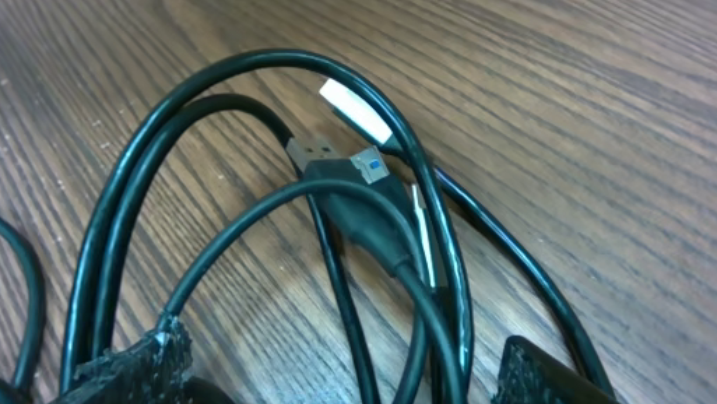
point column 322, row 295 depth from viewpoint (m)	0.132
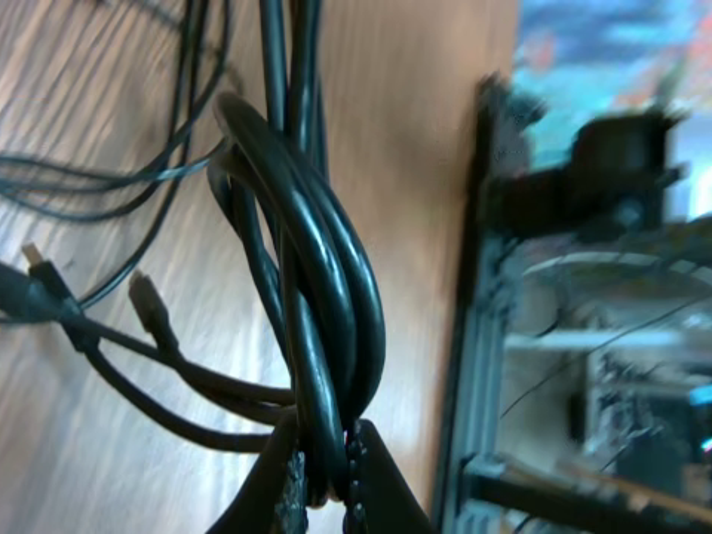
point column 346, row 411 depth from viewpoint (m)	0.090
